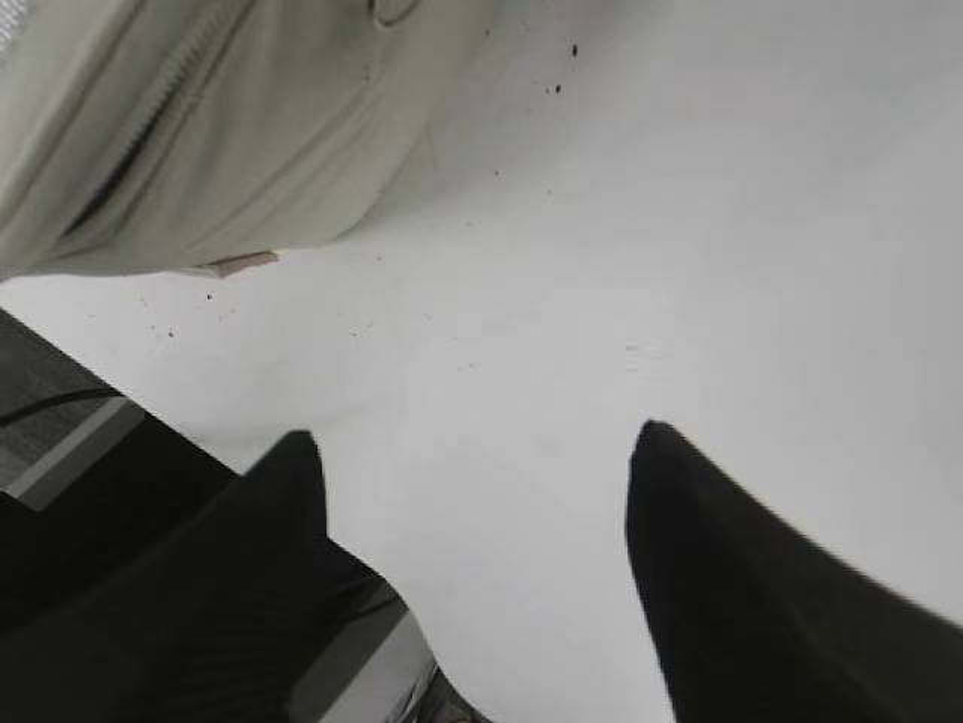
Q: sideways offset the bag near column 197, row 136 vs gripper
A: Close to 5.2 cm to the left.
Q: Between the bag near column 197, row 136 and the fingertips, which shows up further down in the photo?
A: In the photo, the fingertips appear further down.
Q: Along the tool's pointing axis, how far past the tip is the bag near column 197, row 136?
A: Approx. 4.7 cm.
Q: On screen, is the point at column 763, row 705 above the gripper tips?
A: No.
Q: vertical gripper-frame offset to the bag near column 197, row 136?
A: You need 4.9 cm up.
